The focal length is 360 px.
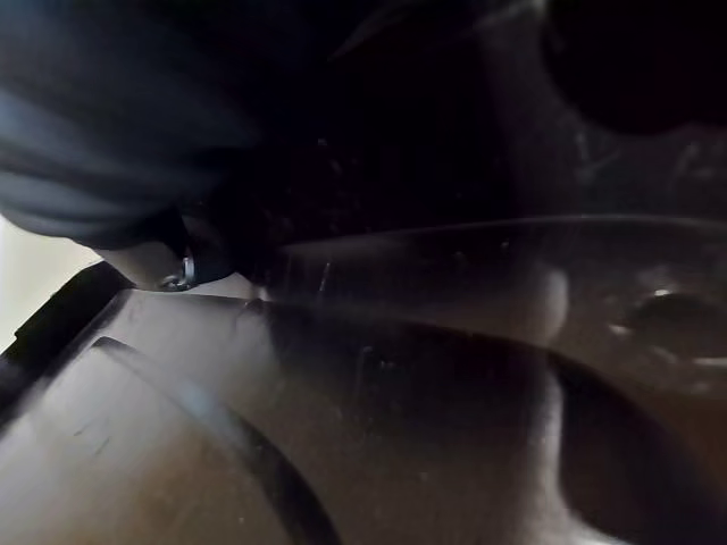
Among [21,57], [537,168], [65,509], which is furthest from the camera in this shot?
[65,509]

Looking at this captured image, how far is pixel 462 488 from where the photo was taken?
6.2 cm

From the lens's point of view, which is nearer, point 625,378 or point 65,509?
point 625,378

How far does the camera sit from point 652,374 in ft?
0.194

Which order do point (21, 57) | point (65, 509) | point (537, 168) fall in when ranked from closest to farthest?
point (21, 57) < point (537, 168) < point (65, 509)

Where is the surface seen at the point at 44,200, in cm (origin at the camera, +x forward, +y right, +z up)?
(7.9, -6.6, 2.0)

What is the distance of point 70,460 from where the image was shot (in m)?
0.126

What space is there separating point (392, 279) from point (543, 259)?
1.42 inches

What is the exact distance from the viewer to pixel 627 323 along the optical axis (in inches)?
2.58

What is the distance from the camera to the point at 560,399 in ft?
0.210

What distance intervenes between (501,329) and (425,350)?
0.017 m

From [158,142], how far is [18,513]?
0.475 feet

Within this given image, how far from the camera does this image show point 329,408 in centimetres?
8.6

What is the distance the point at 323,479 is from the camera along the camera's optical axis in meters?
0.077

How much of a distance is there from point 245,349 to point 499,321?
0.249ft

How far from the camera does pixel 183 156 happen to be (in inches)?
3.07

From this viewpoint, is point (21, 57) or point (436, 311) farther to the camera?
point (436, 311)

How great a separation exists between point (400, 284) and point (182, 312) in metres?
0.096

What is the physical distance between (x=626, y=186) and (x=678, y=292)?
0.076 feet

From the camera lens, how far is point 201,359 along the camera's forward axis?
0.124 m

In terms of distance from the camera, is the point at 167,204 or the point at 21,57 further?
the point at 167,204

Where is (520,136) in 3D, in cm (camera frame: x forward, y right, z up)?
(7.6, 3.7, 3.3)

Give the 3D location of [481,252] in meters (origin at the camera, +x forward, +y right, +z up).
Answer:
(0.089, 0.033, 0.009)
